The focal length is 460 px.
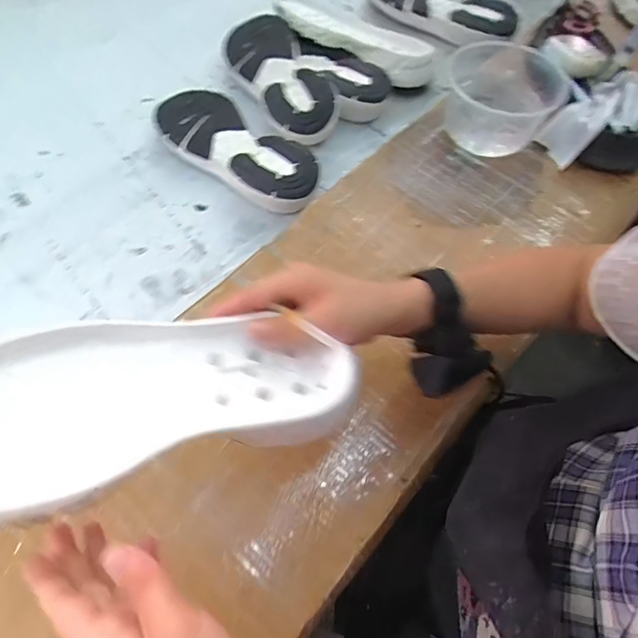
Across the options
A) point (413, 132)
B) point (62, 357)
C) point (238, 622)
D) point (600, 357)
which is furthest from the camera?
point (413, 132)

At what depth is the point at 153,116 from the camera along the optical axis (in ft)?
1.971

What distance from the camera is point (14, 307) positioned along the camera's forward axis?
0.490 m

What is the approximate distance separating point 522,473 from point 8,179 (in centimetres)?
64.1

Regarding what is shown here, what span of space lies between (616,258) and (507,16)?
23.50 inches

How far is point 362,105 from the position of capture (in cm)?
60.9

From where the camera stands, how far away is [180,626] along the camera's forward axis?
205 mm

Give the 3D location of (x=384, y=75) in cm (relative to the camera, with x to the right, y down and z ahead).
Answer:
(9.3, -34.4, 64.8)

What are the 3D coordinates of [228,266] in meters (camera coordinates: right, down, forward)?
(-0.101, -0.059, 0.513)

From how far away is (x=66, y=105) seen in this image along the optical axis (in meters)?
0.635

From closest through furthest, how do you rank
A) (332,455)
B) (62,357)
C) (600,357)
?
(62,357)
(332,455)
(600,357)

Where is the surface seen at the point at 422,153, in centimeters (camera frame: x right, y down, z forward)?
(12.7, -20.3, 56.3)

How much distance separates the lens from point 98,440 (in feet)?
0.810

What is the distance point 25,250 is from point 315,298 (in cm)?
39.9

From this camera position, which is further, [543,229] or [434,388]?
[543,229]

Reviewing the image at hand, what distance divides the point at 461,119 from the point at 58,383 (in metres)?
0.511

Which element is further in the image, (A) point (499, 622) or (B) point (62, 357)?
(A) point (499, 622)

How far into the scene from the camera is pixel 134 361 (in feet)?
0.893

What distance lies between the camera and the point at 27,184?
0.561 meters

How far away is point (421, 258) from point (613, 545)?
31.4cm

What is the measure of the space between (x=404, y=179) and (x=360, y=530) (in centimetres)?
38.7

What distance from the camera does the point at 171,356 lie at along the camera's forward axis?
0.285m

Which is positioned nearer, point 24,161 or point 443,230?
point 443,230
